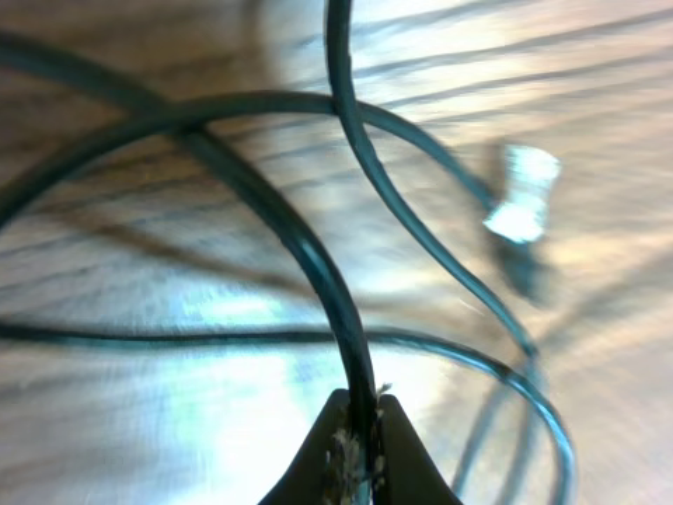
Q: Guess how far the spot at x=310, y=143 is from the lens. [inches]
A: Roughly 4.1 inches
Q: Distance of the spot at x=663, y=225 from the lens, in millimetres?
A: Roughly 143 millimetres
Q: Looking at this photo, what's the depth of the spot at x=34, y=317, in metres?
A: Roughly 0.107 metres
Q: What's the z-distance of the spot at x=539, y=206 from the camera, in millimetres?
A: Roughly 127 millimetres
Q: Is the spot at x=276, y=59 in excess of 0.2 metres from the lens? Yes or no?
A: No
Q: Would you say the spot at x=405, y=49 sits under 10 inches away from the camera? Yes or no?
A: Yes
